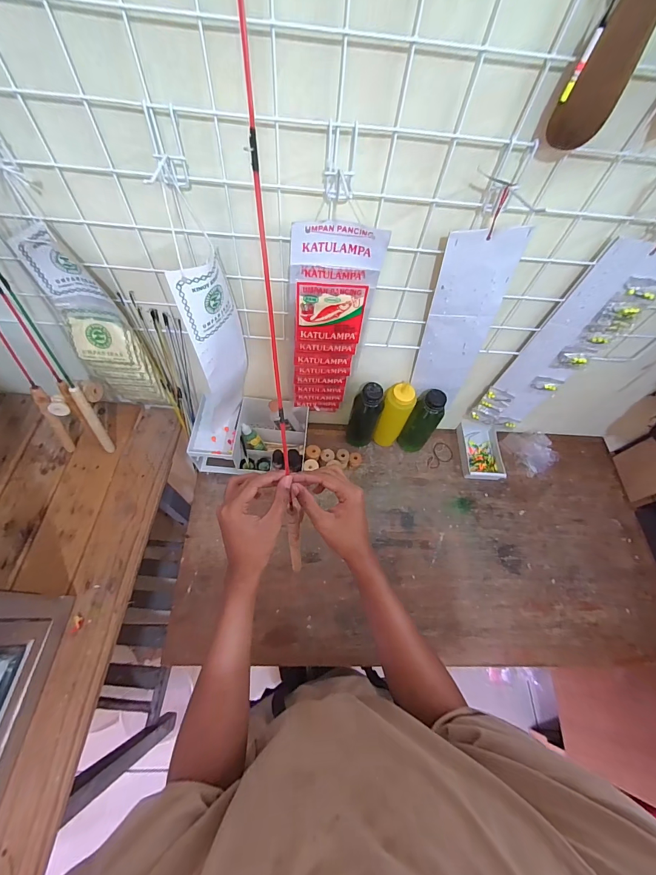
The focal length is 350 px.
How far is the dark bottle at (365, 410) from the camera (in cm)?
76.1
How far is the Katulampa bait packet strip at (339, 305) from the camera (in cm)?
58.0
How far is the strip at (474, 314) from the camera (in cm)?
57.1
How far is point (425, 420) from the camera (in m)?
0.73
